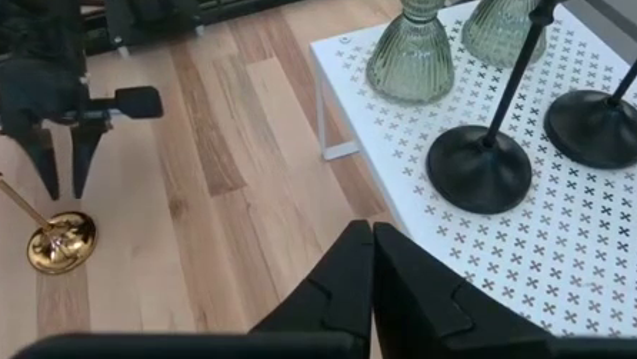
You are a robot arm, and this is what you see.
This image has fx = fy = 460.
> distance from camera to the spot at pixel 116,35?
From where the picture was taken, the spot at pixel 116,35 is about 61.3 cm away.
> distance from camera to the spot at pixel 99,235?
From where the picture was taken, the spot at pixel 99,235 is about 47.4 cm away.
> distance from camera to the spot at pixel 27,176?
From where the picture was taken, the spot at pixel 27,176 is about 52.2 cm away.
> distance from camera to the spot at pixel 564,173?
From where the picture was taken, the spot at pixel 564,173 is about 30.7 cm away.
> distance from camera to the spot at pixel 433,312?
From where the picture was taken, the spot at pixel 433,312 is about 6.4 cm away.
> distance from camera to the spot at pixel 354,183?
From where the picture was taken, the spot at pixel 354,183 is about 49.5 cm away.
